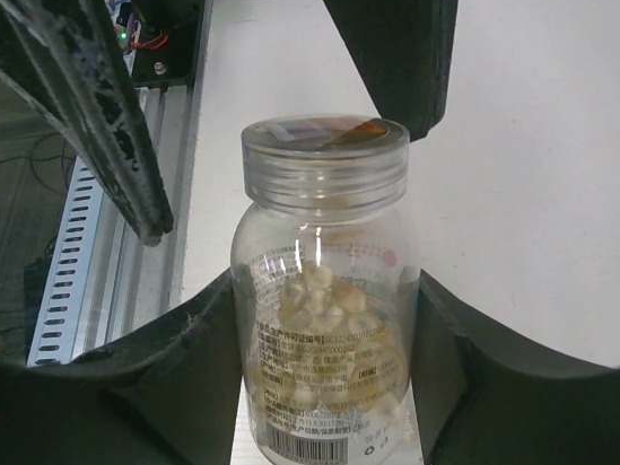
Is distance camera to the spot at pixel (197, 353) smaller than 7 inches? Answer in JSON.
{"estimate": true}

Is distance camera to the spot at pixel (572, 133) smaller than 25 inches? Answer in JSON.
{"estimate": true}

Is distance camera to the spot at pixel (613, 289) smaller than 20 inches? Answer in JSON.
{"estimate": true}

Is distance camera to the spot at pixel (446, 437) smaller than 2.4 inches? Answer in JSON.
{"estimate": false}

Is distance camera to the spot at pixel (64, 286) smaller than 10 inches? Answer in JSON.
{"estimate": false}

Is distance camera to the spot at pixel (561, 138) smaller than 6 inches? Answer in JSON.
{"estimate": false}

The spot at pixel (572, 133) and the spot at pixel (64, 286): distance (inches)? Answer in JSON.
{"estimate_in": 19}

